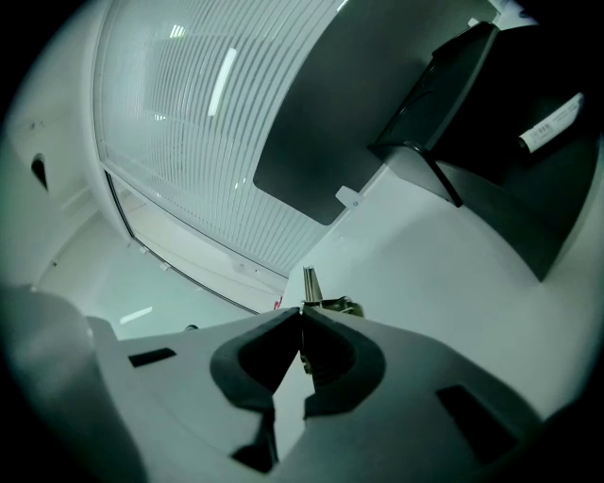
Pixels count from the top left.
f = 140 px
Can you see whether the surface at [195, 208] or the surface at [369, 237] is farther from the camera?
The surface at [195, 208] lies farther out.

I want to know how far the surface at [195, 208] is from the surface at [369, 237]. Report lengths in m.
I'd say 0.624 m.

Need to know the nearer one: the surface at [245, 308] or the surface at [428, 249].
Pretty sure it's the surface at [428, 249].

